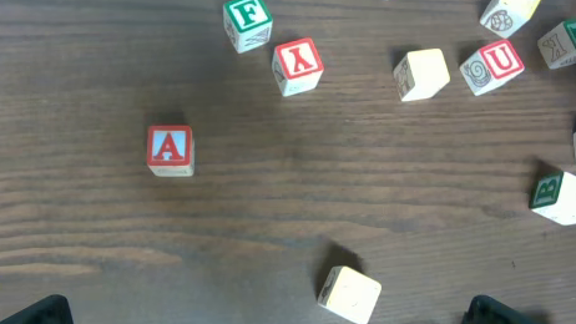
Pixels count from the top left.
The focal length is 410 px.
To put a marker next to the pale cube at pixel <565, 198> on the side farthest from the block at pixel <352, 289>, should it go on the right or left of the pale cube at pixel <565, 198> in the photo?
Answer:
right
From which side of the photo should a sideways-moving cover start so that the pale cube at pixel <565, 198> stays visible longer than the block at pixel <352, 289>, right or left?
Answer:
left
